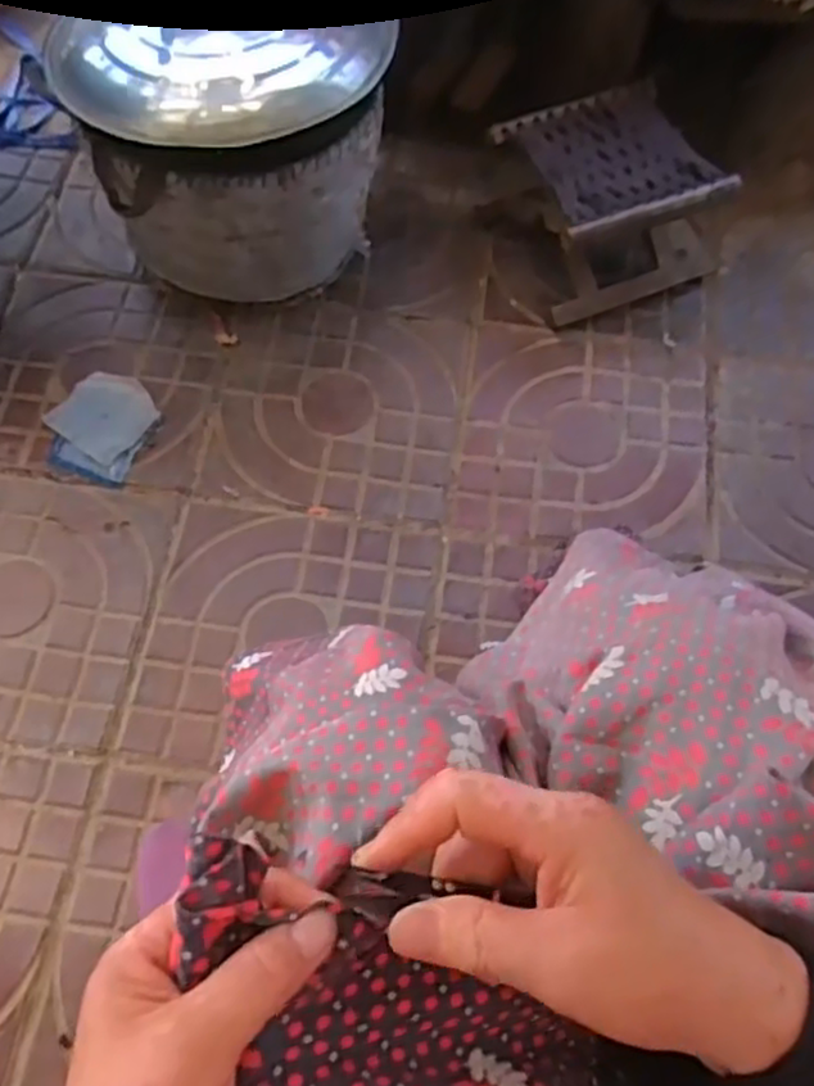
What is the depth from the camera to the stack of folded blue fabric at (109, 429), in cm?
101.3
